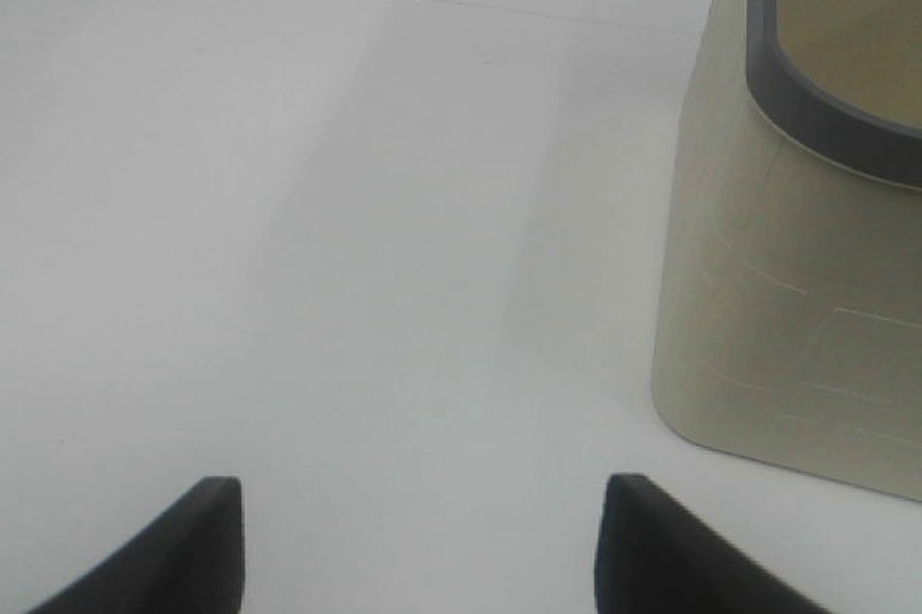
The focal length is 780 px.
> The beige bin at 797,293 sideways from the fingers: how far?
It's 15.0 centimetres right.
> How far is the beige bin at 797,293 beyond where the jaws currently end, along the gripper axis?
18.7 centimetres forward.
